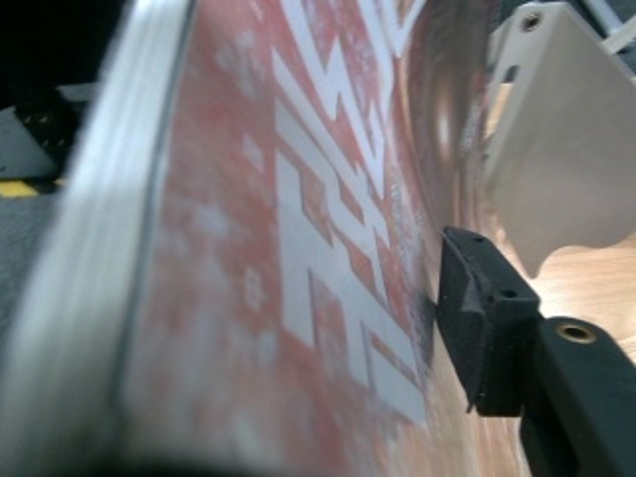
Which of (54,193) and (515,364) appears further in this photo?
(54,193)

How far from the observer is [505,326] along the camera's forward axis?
7.8 centimetres

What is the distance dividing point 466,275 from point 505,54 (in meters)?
0.166

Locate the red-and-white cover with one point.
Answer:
(275, 247)

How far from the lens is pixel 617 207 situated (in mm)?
179

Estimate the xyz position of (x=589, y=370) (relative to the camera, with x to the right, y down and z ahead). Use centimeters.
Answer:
(4.0, 1.9, 6.0)

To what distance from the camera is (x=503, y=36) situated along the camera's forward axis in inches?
7.90

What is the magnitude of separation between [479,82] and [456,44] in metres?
0.042

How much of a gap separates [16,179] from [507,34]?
4.305 feet

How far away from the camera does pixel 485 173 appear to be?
27.0 centimetres

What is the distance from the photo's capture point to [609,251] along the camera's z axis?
29.1cm

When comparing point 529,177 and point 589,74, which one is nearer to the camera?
point 589,74

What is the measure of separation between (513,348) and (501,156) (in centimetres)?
21.3

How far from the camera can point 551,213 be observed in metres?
0.229

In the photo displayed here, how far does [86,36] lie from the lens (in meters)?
1.157

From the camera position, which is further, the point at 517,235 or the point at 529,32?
the point at 517,235

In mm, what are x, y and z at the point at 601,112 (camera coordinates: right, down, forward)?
(123, -55, 178)

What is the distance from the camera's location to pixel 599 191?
0.620 feet
